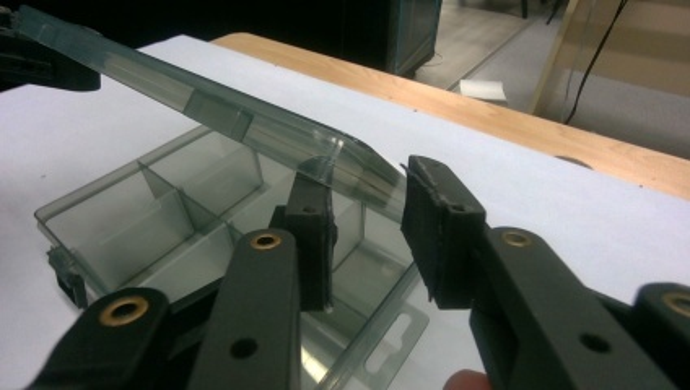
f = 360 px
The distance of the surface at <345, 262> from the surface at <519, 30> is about 298 cm.
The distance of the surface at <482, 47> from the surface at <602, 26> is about 129 cm.
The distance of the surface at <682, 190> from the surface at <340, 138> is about 36 cm.
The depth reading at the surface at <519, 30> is 259 cm.
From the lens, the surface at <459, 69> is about 210 cm away.
